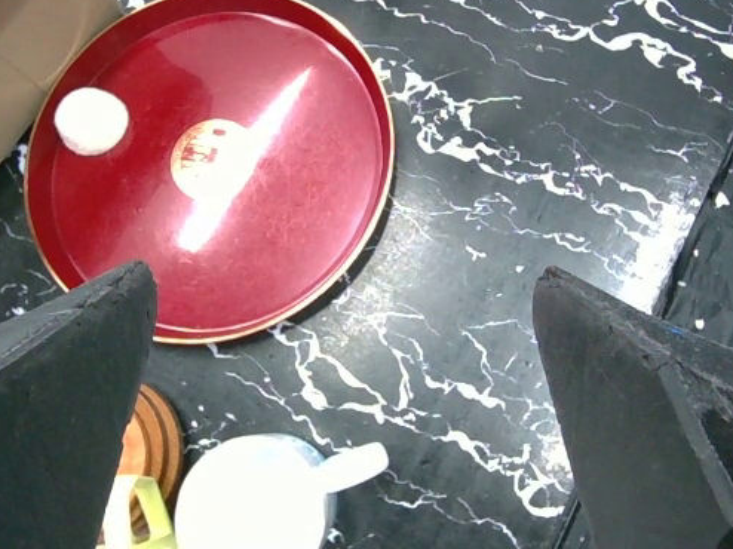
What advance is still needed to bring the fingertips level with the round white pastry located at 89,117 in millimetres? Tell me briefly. 307 millimetres from the fingertips.
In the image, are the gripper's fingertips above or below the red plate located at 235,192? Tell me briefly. In the image, the gripper's fingertips are below the red plate located at 235,192.
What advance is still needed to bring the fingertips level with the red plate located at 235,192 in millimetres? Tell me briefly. 255 millimetres from the fingertips.
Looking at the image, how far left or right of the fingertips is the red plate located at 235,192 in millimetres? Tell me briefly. Estimate: 92 millimetres to the left.
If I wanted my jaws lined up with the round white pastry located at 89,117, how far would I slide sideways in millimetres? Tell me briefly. Roughly 214 millimetres to the left for the round white pastry located at 89,117.
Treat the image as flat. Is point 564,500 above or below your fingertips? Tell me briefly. Point 564,500 appears below the fingertips in the image.
